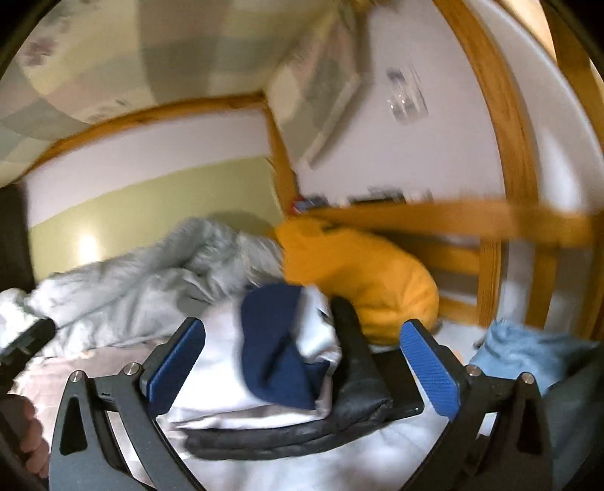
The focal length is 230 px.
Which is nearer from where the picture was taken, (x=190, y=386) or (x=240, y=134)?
(x=190, y=386)

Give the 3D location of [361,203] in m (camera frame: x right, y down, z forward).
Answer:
(0.175, -0.142, 0.645)

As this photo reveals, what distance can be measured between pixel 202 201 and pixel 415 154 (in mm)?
900

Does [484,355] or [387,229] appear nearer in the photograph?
[484,355]

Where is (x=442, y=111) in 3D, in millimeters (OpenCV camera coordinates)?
(323, -323, 382)

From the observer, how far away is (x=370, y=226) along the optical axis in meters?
0.617

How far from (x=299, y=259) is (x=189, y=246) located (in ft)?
1.535

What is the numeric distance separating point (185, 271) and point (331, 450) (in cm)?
67.8

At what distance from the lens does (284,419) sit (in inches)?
8.24

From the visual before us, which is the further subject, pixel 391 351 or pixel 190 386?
pixel 391 351

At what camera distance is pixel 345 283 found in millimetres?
397

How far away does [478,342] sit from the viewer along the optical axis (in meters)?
0.340

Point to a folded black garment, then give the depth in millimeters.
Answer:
[302, 434], 203 millimeters

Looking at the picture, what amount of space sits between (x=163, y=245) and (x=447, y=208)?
86.5 cm

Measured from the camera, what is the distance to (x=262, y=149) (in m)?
1.094

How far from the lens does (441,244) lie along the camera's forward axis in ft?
1.524

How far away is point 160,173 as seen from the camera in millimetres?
894

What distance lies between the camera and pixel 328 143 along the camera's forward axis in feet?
2.680
